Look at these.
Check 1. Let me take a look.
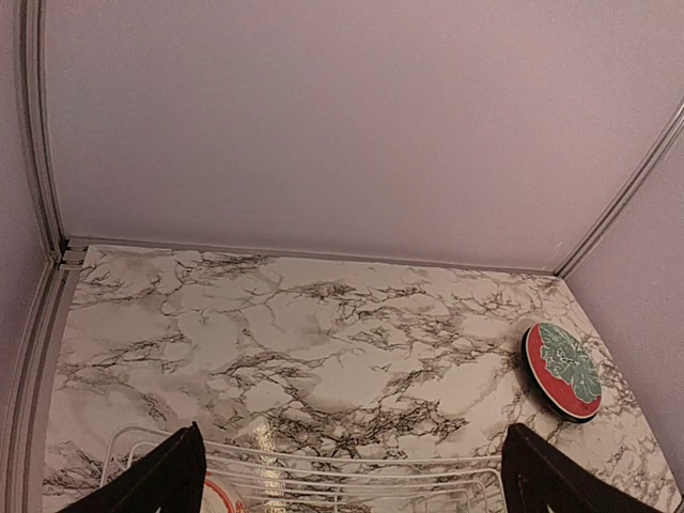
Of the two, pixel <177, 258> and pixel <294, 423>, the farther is pixel <177, 258>.
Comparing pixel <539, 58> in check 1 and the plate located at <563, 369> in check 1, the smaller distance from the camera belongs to pixel <539, 58> in check 1.
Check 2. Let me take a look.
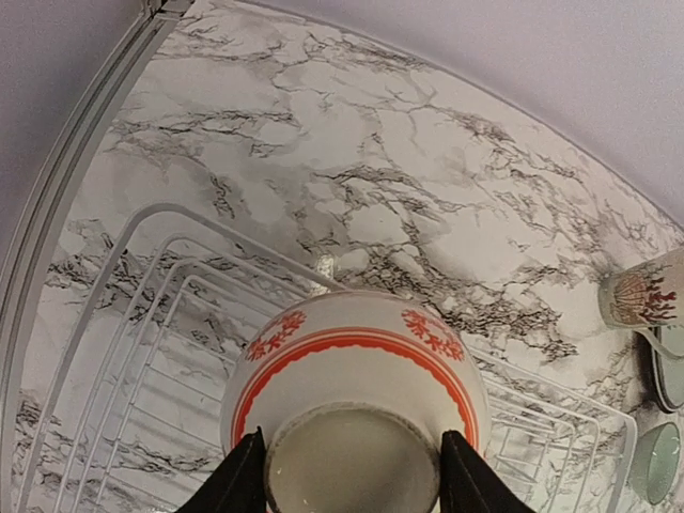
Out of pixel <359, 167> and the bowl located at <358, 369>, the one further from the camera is pixel <359, 167>.
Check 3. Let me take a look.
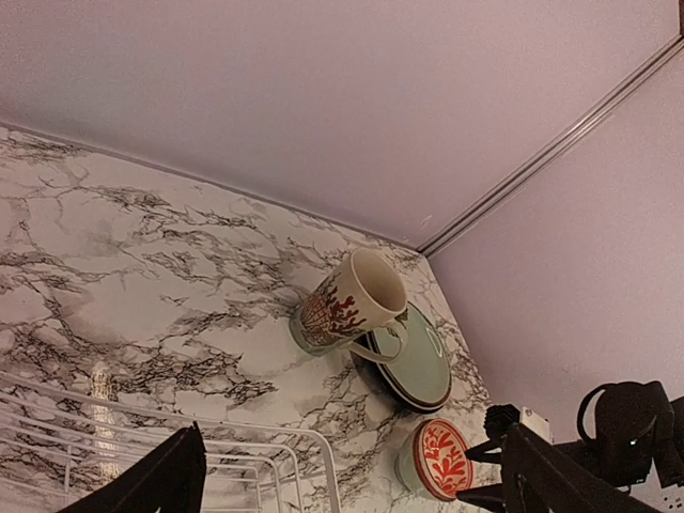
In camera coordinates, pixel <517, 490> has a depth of 0.08 metres.
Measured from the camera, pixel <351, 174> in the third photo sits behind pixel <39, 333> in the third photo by 0.41 metres.
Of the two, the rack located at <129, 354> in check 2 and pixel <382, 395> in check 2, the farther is the rack located at <129, 354> in check 2.
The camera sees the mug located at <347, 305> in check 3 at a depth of 0.40 metres.
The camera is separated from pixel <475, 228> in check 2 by 0.36 metres.
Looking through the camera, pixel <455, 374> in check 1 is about 0.53 metres away.
